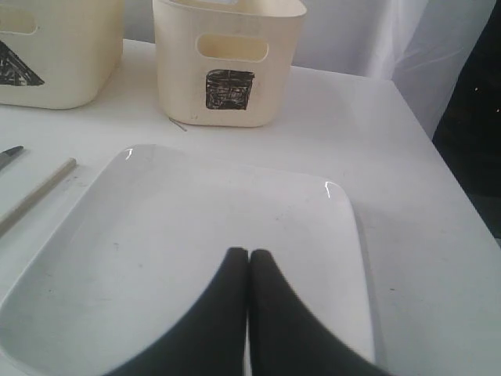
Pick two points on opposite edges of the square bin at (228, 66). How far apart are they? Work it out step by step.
Physical size ≈ 15.8 cm
Edge pixels: (157, 63), (291, 63)
Apparent size = 291 − 157 = 134 px
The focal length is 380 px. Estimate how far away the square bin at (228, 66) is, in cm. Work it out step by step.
Depth = focal length × physical size ÷ apparent size = 380 × 15.8 ÷ 134 = 44.8 cm
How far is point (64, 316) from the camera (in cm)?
26.4
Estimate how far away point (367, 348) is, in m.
0.262
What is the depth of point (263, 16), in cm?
38.6
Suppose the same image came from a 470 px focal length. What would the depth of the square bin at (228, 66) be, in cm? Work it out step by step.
Depth = focal length × physical size ÷ apparent size = 470 × 15.8 ÷ 134 = 55.4 cm
